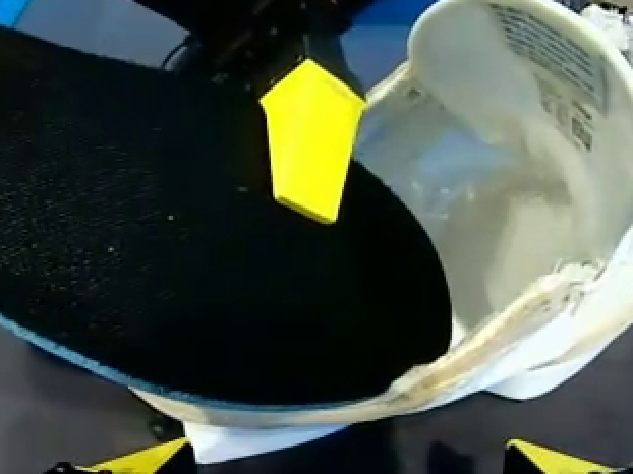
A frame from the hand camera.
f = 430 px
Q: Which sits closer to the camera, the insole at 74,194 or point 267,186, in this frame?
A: The insole at 74,194 is closer to the camera.
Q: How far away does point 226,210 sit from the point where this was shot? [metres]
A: I'd estimate 0.093 metres.
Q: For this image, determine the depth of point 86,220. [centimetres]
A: I'd estimate 7.0 centimetres.
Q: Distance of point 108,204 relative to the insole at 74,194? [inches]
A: Estimated: 0.3 inches.
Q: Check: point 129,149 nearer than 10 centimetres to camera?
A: Yes
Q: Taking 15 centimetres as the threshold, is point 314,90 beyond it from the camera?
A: No
